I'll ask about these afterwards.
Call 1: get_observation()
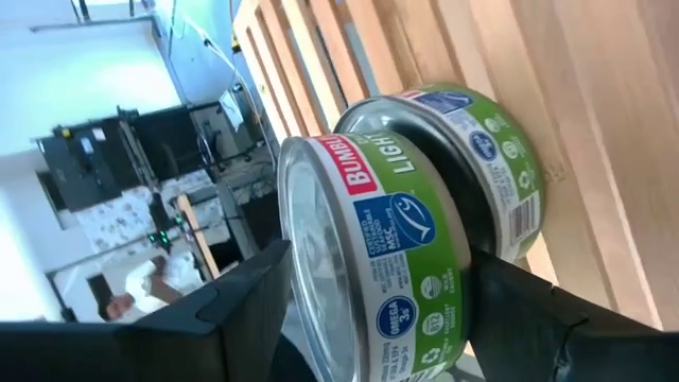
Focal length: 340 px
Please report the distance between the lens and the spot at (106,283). Roughly 3.30 m.
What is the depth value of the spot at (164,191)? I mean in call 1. 3.12 m or so.
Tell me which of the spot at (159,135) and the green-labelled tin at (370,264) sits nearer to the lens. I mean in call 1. That would be the green-labelled tin at (370,264).
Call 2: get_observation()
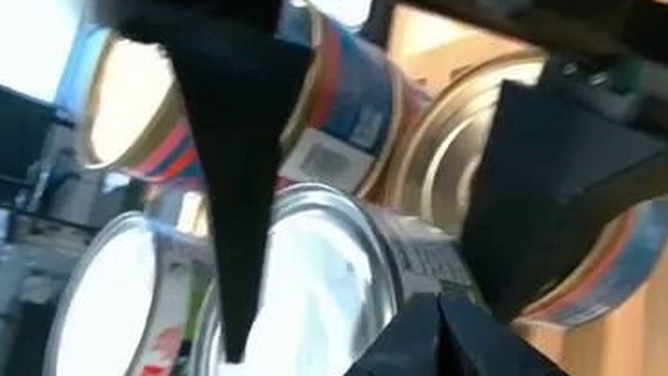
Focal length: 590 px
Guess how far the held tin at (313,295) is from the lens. The held tin at (313,295) sits about 0.13 m away.
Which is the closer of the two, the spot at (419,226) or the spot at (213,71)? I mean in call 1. The spot at (419,226), by the look of it.
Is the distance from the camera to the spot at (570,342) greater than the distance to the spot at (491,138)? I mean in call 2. Yes
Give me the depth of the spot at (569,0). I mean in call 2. Its depth is about 0.09 m.
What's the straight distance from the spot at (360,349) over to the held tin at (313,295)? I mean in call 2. Somewhere around 0.02 m.
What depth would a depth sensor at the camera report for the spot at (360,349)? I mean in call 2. Roughly 0.11 m.
